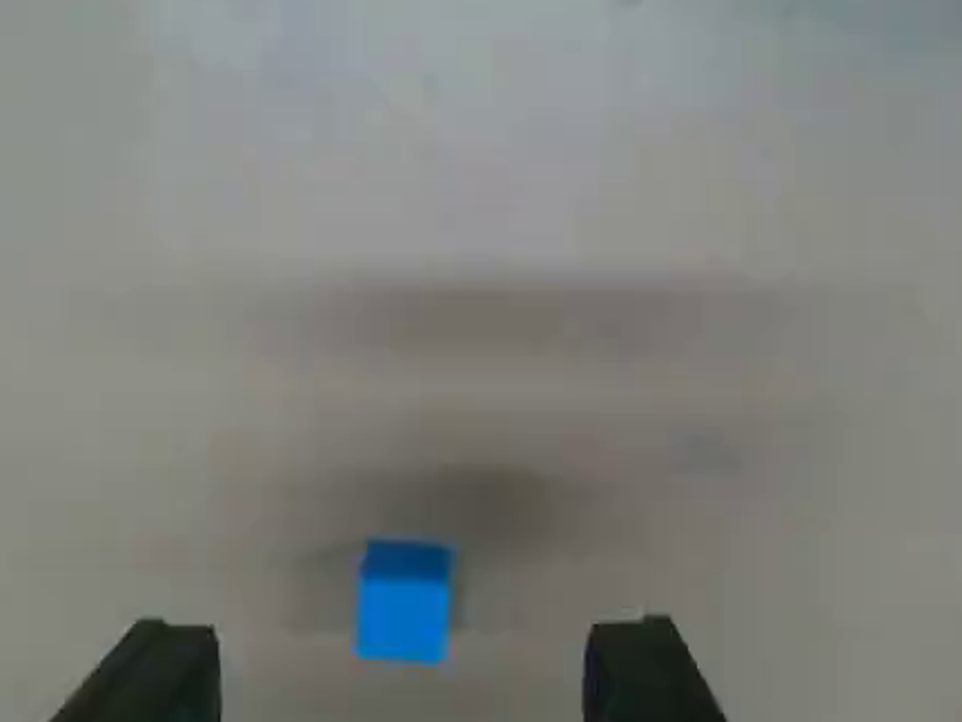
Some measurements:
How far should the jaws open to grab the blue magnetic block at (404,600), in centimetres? About 3.7 centimetres
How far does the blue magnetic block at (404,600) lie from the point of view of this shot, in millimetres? About 333 millimetres
